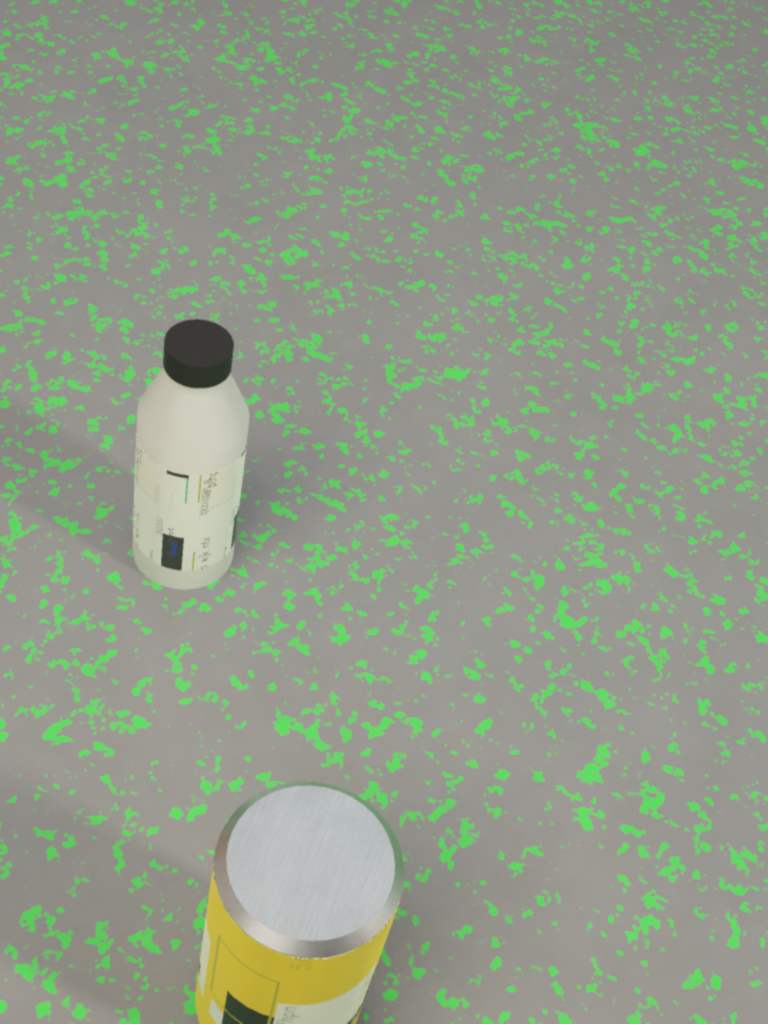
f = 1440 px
the bottle located at 189,460 distance to camera (cm) = 64.1
the can located at 297,908 camera distance (cm) = 48.1
camera depth of the spot at pixel 575,93 (cm) = 106.1
